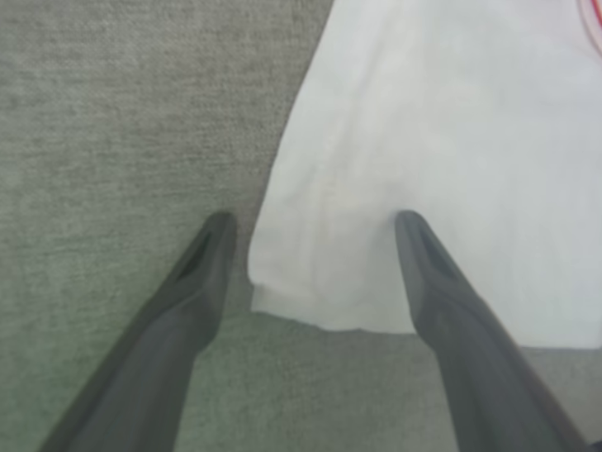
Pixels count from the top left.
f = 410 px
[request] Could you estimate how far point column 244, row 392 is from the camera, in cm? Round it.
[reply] Roughly 11 centimeters.
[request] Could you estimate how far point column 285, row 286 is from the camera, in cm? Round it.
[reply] Roughly 11 centimeters.
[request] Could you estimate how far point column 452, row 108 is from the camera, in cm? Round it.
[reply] Roughly 11 centimeters.
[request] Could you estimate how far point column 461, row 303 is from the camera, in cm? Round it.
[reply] Roughly 7 centimeters.
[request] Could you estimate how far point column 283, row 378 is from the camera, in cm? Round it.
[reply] Roughly 12 centimeters.
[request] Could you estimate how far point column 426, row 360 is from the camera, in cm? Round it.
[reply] Roughly 12 centimeters.
